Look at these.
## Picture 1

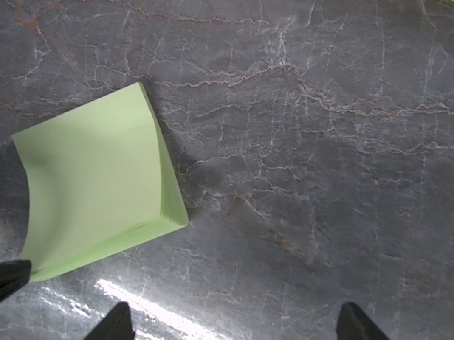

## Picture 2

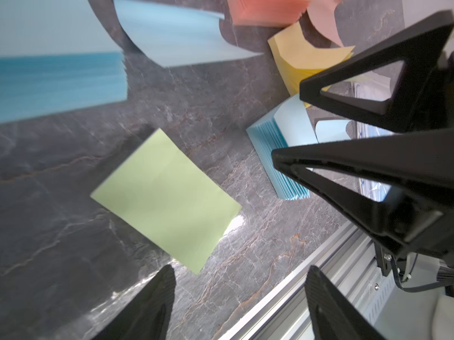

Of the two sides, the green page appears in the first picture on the left.
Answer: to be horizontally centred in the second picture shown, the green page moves right.
